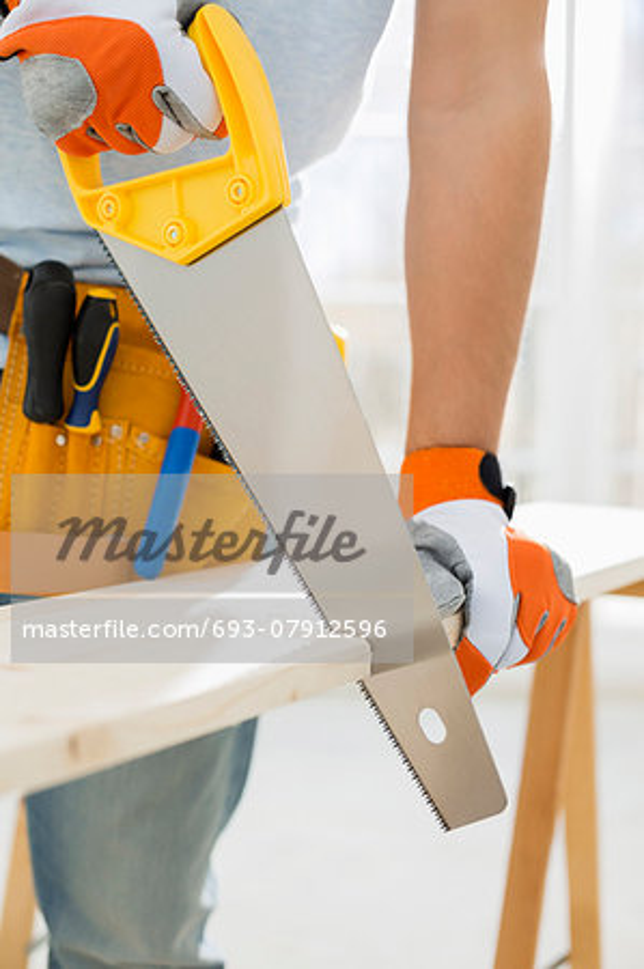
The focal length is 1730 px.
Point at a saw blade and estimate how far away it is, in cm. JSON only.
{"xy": [313, 468], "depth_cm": 102.5}
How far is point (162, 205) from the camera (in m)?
0.99
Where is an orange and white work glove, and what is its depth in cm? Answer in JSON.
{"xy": [485, 563], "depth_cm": 109.9}
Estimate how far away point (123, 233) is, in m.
1.00
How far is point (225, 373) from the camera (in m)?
1.01
